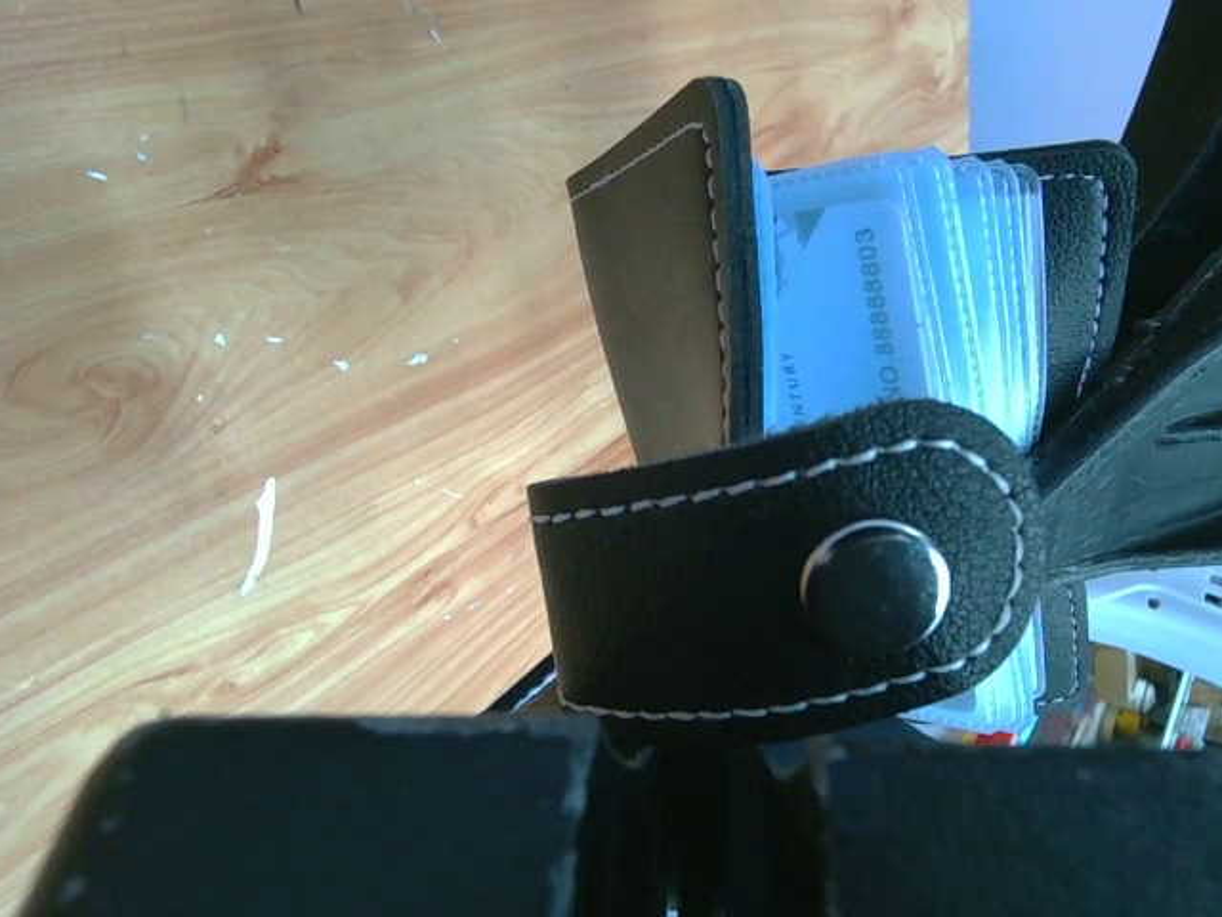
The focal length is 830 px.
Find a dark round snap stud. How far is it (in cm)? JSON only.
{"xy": [873, 587], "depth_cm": 7.1}
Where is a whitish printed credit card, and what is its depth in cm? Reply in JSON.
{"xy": [846, 362], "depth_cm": 9.8}
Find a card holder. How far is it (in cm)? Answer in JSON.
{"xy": [659, 195], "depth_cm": 10.4}
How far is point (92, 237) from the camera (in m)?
0.190
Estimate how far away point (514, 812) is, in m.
0.032
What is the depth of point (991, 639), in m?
0.070
